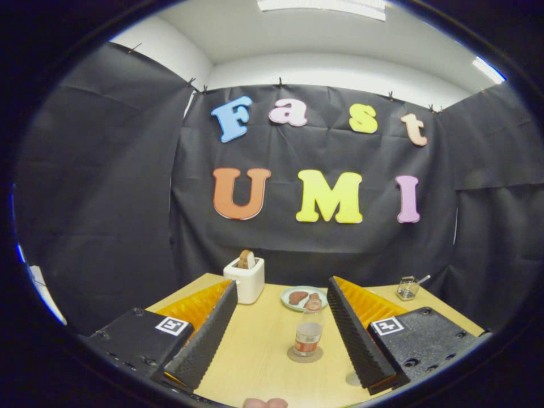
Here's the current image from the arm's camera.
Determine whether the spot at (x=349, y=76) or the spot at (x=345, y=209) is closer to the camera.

spot at (x=345, y=209)

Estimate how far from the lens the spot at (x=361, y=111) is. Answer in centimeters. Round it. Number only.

91

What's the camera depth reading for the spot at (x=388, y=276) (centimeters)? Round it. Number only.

80

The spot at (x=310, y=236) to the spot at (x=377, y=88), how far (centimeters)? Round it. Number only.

145

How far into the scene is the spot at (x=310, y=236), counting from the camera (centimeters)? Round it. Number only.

88

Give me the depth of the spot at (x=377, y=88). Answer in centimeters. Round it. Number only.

99

